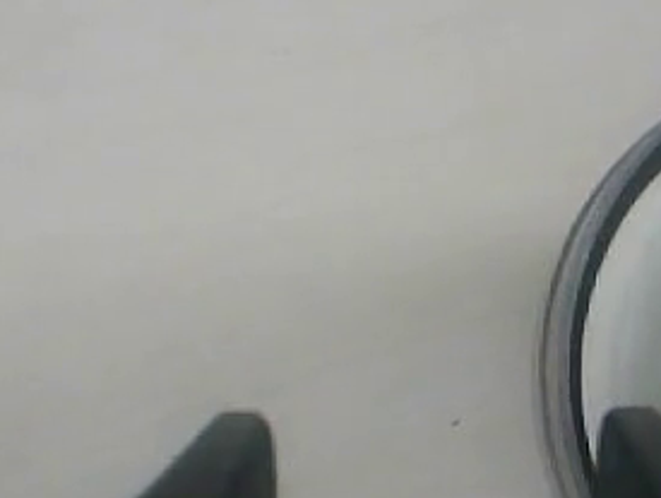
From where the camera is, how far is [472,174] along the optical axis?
0.329 metres

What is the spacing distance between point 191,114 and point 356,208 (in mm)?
54

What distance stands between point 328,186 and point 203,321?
1.98 inches

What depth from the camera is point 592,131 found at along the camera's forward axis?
13.00 inches

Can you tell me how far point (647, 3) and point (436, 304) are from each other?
0.109 metres

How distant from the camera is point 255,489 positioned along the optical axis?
0.382 ft

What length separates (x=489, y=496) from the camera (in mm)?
306

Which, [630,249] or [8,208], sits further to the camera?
[8,208]

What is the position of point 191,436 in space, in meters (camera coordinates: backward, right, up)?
(-0.315, -0.036, -0.049)

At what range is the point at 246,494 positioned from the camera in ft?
0.367

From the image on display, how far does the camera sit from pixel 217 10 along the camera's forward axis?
346 mm

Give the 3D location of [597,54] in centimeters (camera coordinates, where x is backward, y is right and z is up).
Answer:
(-33.6, 7.7, 5.6)

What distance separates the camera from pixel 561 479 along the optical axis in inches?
9.19

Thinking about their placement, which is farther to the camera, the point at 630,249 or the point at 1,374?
the point at 1,374

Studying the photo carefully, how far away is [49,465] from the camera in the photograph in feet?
1.038

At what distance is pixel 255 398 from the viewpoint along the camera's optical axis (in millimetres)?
317

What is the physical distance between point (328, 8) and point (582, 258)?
137 mm

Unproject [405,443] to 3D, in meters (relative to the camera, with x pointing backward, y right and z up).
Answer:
(-0.311, 0.020, -0.052)

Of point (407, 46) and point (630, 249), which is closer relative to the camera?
point (630, 249)

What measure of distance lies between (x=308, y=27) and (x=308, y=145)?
0.036 metres

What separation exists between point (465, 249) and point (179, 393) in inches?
3.39
